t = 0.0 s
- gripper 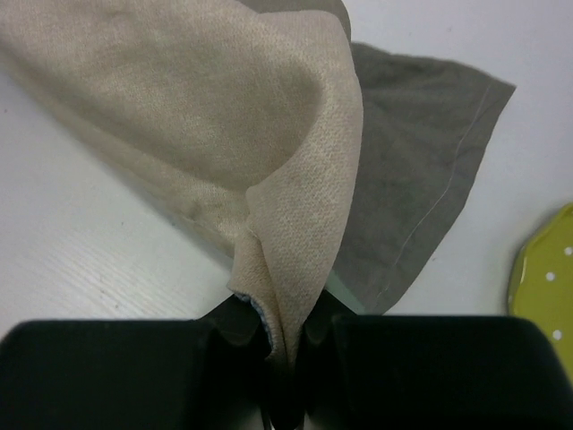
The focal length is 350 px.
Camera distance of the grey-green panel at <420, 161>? 29.8 cm.
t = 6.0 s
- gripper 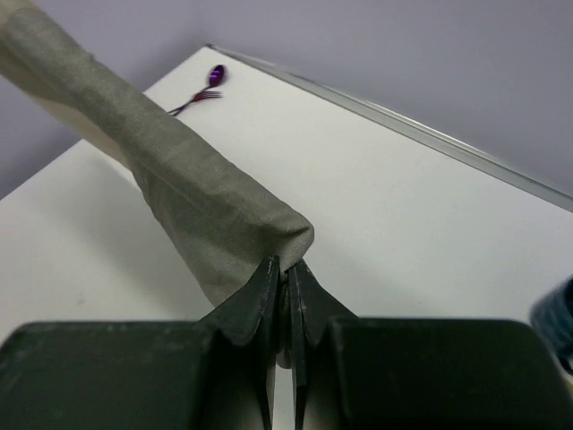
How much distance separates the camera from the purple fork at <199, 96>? 74.0 cm.
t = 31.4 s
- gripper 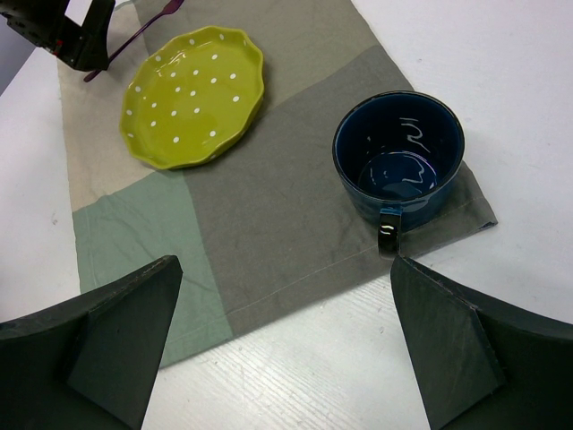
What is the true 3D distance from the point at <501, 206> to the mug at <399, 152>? 9.5 cm.
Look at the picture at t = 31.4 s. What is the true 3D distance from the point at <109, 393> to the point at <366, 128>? 25.2 cm.
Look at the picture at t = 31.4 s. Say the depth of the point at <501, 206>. 28.9 cm.
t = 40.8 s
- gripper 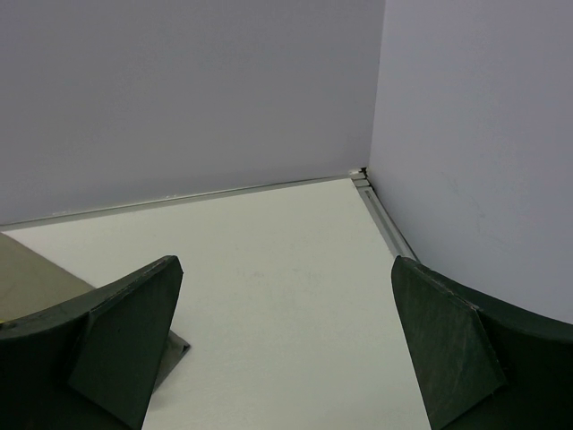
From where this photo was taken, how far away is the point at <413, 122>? 59.8 cm.
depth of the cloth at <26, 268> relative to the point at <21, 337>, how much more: 59.1 cm.
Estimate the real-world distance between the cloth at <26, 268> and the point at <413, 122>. 75.1 cm.
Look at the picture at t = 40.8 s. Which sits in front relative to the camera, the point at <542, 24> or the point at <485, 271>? The point at <542, 24>.
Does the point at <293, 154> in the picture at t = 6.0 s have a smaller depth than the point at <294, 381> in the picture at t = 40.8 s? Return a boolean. False
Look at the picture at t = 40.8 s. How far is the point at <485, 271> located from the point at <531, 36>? 28.5 cm.
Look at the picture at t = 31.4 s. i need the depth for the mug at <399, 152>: 32.1 cm.
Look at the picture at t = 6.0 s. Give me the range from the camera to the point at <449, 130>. 62.4 cm.
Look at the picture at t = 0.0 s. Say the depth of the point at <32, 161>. 27.1 cm.
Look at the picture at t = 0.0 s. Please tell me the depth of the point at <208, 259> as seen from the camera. 27.4 cm.
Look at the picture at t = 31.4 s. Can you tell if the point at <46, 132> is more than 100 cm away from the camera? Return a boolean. False
